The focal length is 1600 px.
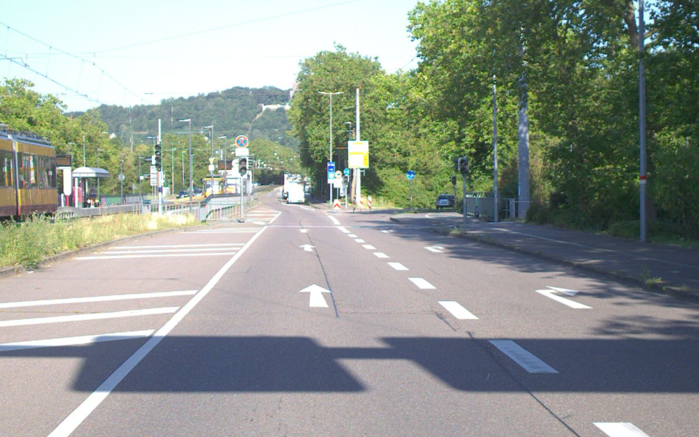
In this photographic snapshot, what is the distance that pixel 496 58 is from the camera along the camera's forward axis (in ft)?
179

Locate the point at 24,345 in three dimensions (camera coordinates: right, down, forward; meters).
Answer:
(-3.10, 1.20, 15.22)

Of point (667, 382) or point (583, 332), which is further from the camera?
point (583, 332)

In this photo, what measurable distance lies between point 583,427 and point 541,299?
13082mm

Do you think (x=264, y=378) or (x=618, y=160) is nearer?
(x=264, y=378)

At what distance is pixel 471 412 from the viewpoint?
434 inches

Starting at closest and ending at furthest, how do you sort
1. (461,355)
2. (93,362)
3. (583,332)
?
(93,362) → (461,355) → (583,332)

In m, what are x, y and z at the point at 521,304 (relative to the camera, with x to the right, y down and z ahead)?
(2.41, 1.19, 22.36)

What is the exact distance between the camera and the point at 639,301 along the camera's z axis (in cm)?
2335

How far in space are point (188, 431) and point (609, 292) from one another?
54.6ft

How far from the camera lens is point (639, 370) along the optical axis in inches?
555

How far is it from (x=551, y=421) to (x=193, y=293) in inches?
517

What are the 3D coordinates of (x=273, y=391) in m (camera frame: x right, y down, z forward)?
(-0.57, 1.30, 12.08)

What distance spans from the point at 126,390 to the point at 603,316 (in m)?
9.86

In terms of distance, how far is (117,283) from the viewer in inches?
1007

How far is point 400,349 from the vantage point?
617 inches

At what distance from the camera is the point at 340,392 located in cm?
1208

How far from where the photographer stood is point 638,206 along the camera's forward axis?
4907cm

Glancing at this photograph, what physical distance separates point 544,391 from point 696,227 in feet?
105

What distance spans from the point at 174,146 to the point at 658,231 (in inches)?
1284

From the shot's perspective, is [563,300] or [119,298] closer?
[119,298]

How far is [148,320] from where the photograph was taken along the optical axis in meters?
18.7

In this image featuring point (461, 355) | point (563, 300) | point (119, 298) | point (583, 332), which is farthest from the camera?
point (563, 300)
